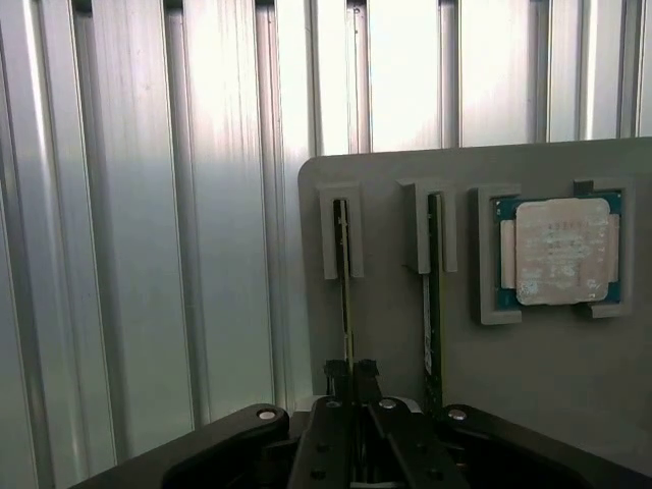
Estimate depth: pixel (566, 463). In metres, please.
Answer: 0.078 m
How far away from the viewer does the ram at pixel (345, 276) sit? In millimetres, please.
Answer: 153 mm
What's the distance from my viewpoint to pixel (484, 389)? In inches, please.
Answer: 7.1 in
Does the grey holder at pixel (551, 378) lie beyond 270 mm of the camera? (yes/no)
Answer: no
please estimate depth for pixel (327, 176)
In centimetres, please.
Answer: 17.5 cm
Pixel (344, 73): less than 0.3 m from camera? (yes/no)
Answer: yes
